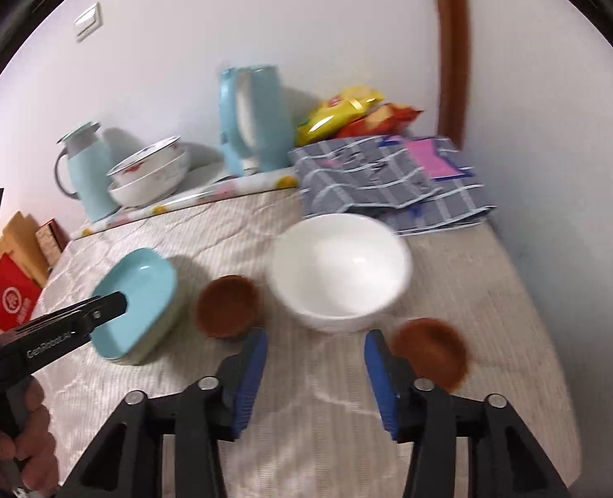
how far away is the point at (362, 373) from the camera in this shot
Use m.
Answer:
about 0.201 m
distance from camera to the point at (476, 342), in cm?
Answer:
about 19.9 cm
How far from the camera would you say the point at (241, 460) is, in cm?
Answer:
about 15.4 cm
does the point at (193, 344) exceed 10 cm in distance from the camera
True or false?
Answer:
true
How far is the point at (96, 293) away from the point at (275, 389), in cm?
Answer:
about 27.7 cm
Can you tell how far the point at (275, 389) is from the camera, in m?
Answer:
about 0.199 m
